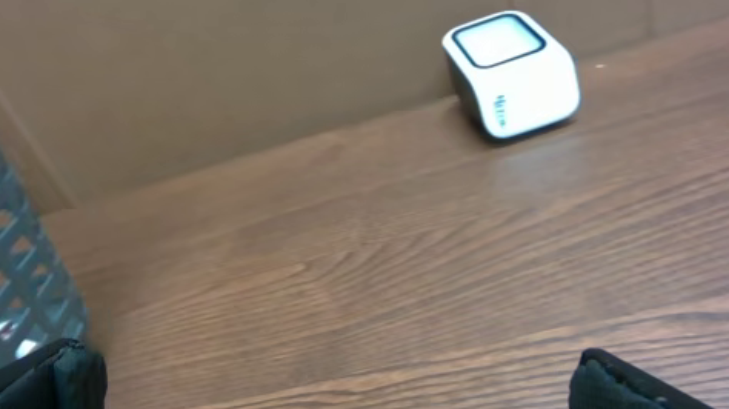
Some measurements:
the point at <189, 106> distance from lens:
62.4 cm
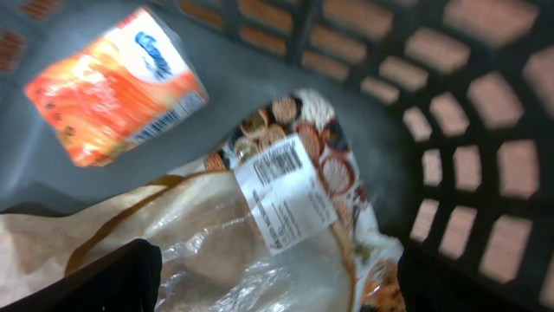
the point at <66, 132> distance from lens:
14.2 cm
